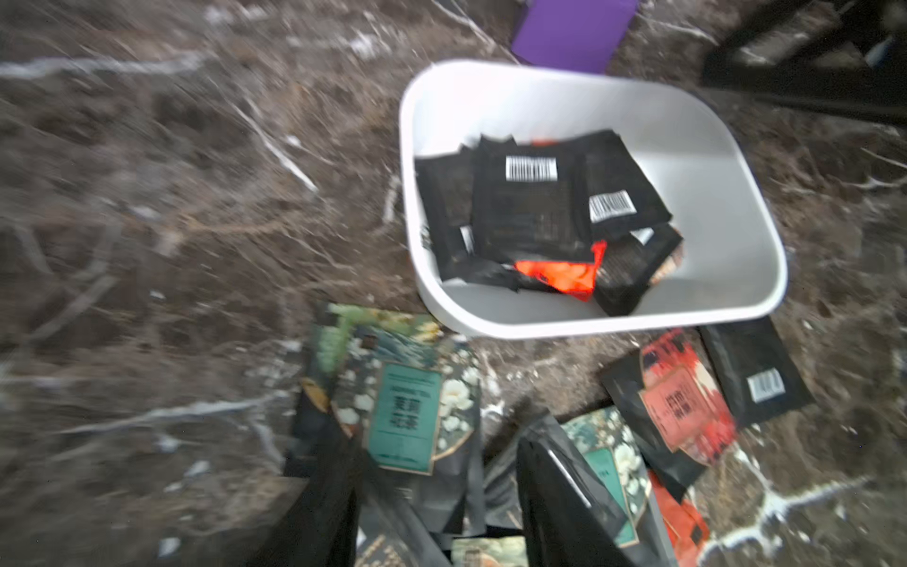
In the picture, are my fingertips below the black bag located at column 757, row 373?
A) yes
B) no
A
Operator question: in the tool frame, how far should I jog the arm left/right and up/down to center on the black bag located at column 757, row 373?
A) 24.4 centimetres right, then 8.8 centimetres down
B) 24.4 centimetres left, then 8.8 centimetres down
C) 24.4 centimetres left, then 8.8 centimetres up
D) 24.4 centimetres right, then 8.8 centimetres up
A
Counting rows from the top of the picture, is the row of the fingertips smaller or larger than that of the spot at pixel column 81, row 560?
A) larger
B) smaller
B
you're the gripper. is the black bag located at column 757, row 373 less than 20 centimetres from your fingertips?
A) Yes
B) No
B
